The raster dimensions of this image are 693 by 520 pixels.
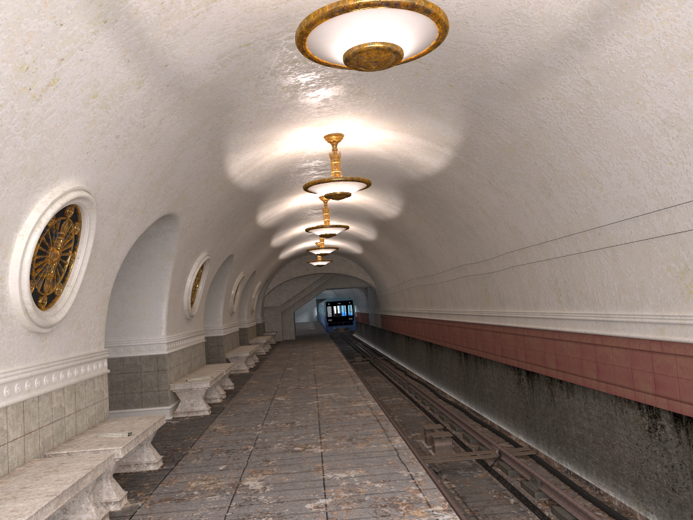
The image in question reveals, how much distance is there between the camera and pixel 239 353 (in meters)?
15.1

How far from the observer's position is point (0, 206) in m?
3.92

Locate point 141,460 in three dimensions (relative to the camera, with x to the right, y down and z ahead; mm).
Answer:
(-2073, 2025, 6057)

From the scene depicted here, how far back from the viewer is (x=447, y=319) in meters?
14.7

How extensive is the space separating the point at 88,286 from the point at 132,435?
151 cm

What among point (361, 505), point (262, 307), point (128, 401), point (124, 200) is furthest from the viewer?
point (262, 307)

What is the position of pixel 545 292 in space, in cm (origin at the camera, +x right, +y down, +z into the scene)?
(283, 47, 855)

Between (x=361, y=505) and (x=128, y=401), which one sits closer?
(x=361, y=505)

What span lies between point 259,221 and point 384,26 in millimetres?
10097

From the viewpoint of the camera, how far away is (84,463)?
436 centimetres

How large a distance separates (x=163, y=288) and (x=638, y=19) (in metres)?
7.17

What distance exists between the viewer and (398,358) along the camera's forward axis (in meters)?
24.3

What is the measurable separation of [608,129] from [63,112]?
4.50 metres

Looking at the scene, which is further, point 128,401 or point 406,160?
point 406,160

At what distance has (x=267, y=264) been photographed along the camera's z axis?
21672 mm

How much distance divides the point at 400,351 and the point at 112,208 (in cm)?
1902

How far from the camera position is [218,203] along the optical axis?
9.47 meters

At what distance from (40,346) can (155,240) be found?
3.86 metres

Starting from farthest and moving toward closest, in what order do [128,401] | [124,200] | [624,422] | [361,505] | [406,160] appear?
1. [406,160]
2. [128,401]
3. [624,422]
4. [124,200]
5. [361,505]

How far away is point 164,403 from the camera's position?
902cm

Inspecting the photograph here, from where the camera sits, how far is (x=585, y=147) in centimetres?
591

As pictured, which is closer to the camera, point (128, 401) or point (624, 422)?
point (624, 422)

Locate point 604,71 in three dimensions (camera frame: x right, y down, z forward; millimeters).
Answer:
(2084, -1525, 4856)
